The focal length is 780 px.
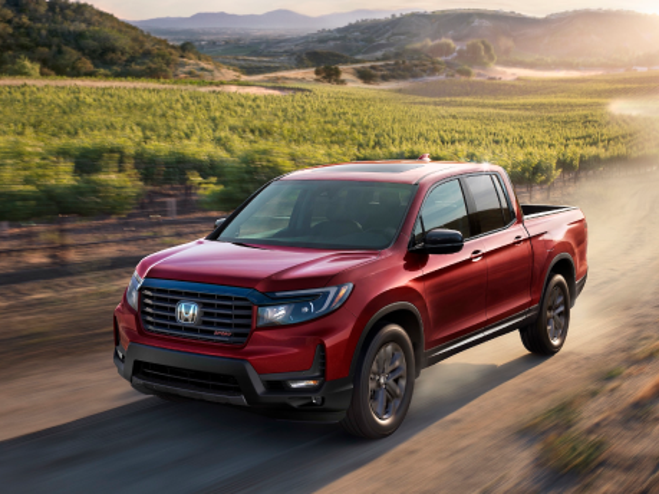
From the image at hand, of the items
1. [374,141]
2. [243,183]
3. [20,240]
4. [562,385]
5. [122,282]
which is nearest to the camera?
[562,385]

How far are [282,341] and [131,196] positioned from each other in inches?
407

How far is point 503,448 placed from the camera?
4.83 m

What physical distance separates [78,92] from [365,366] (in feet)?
208

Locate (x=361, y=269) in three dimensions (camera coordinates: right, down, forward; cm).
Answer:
(19, 14, 476)

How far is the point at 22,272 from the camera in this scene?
11.7m

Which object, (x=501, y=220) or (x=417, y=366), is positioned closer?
(x=417, y=366)

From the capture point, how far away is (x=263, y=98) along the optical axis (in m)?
77.5

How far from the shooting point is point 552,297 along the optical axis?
7139mm

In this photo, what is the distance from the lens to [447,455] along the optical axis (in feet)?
15.6

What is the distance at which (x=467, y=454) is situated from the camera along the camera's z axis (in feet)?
15.6

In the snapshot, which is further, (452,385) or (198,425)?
(452,385)

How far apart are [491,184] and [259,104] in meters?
62.9

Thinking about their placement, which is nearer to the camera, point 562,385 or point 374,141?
point 562,385

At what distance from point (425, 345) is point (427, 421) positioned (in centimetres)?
55

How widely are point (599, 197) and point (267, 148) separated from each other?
767 inches

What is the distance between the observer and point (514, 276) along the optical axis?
6408 millimetres

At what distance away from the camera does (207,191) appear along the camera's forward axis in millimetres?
16282

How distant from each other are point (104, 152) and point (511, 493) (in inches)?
540

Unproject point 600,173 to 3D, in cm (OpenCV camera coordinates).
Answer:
(1712, -467, 4911)

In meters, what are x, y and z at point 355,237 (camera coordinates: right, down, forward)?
(0.18, -0.06, 5.40)

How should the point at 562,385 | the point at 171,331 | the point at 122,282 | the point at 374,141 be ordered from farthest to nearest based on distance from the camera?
1. the point at 374,141
2. the point at 122,282
3. the point at 562,385
4. the point at 171,331

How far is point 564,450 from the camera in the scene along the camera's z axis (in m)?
4.71
